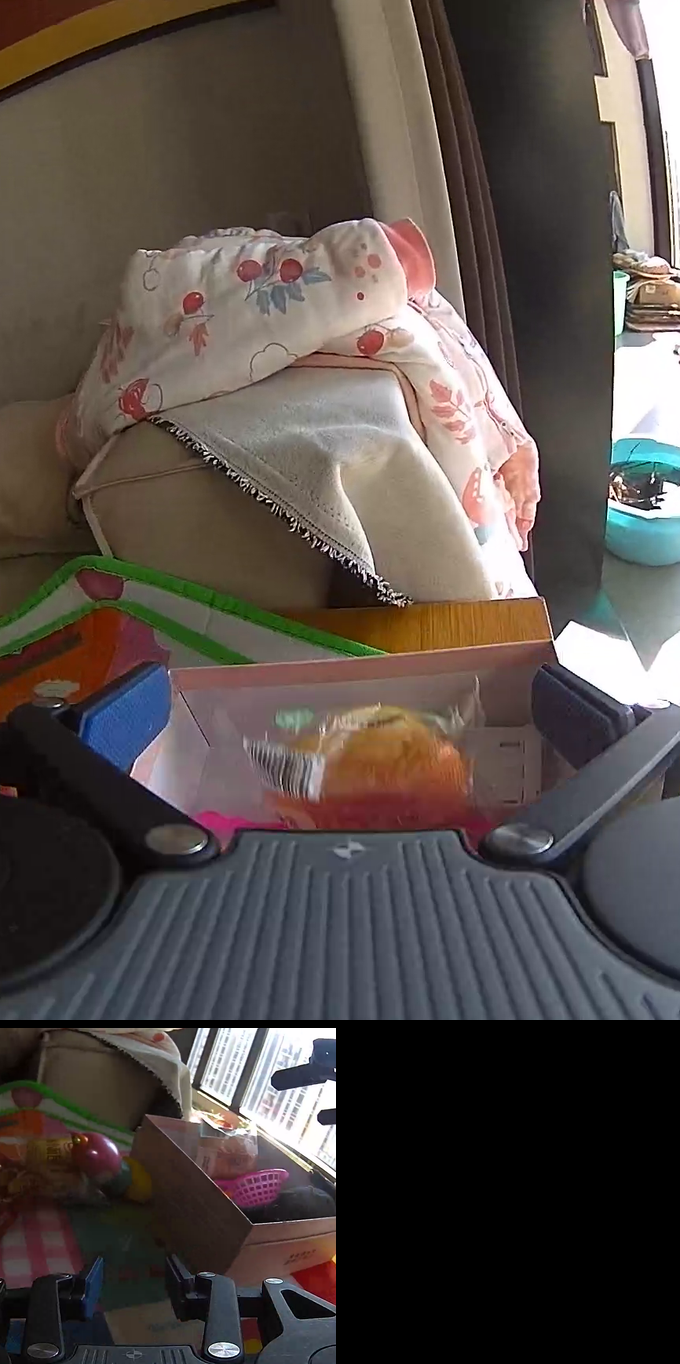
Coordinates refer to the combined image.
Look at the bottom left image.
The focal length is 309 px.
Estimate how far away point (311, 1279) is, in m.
0.26
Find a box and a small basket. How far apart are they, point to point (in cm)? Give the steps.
Box: at (213, 1219), depth: about 21.4 cm
Small basket: at (255, 1185), depth: about 30.6 cm
Gap in the image plane: about 7.5 cm
Depth gap = 30.6 - 21.4 = 9.2 cm
Distance = sqrt(gap in the image plane^2 + depth gap^2) = sqrt(7.5^2 + 9.2^2) = 11.9 cm
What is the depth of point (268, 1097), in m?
2.42
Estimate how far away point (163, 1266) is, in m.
0.23
